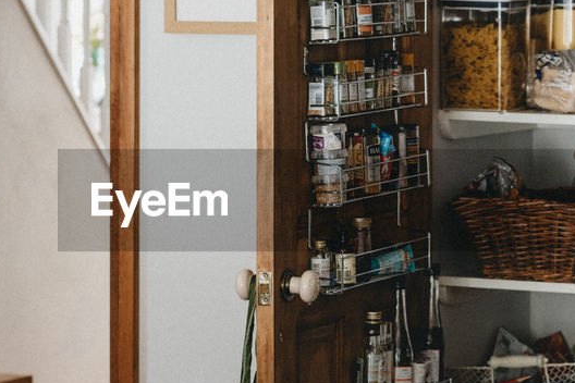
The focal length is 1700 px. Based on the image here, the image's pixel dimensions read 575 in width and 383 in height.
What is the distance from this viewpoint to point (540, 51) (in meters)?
4.10

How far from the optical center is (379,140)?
362cm

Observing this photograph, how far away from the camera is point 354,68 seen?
3448 mm

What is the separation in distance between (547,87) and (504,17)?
0.63 feet

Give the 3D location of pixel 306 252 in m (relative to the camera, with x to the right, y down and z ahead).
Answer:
(0.04, 0.12, 3.33)

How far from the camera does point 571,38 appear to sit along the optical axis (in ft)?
13.4

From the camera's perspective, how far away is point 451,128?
4.09 metres

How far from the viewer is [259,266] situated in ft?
10.5

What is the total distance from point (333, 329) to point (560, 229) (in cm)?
72

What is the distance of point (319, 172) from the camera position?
3.36 meters

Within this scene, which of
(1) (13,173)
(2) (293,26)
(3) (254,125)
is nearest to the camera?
(2) (293,26)

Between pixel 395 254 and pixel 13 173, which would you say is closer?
pixel 395 254

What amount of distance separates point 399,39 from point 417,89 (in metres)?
0.15

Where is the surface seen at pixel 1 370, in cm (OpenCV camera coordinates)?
(-83, 52, 493)

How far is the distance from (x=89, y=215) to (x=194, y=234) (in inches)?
62.2

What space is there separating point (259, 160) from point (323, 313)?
452mm

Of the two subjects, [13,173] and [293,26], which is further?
[13,173]

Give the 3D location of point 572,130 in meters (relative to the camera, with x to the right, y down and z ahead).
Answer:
(0.75, -0.16, 4.48)

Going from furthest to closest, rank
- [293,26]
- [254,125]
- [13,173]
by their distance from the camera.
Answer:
1. [13,173]
2. [254,125]
3. [293,26]

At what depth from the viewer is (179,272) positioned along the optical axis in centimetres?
381

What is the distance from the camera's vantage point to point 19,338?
196 inches

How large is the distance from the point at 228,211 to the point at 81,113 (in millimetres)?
1527

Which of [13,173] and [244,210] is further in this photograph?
[13,173]
